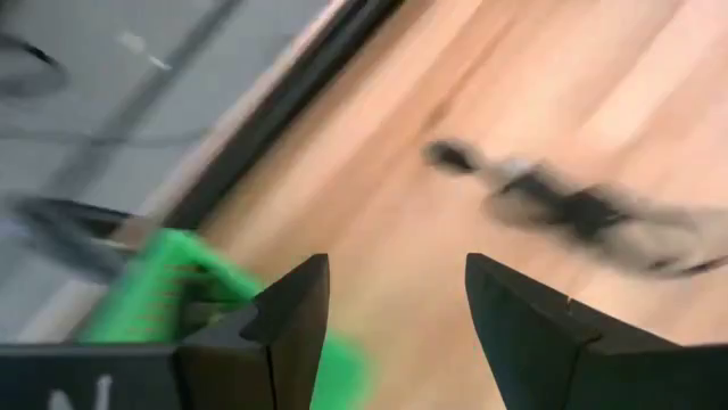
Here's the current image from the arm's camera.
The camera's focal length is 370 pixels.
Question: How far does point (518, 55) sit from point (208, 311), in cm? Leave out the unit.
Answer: 21.7

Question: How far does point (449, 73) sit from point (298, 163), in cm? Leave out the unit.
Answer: 10.5

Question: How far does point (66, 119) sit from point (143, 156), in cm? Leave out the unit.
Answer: 38.6

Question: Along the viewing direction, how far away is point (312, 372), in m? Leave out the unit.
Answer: 0.086

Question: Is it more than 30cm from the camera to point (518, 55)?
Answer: No.

